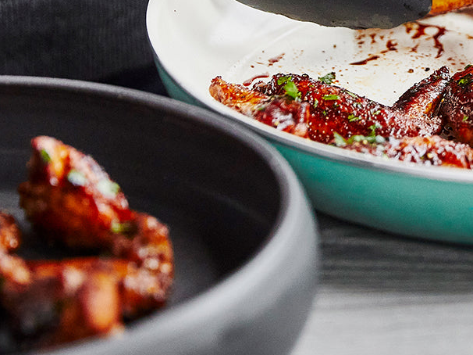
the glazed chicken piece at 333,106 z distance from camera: 61 cm
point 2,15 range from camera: 78 cm
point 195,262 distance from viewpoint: 54 cm
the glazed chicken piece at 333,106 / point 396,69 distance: 6 cm
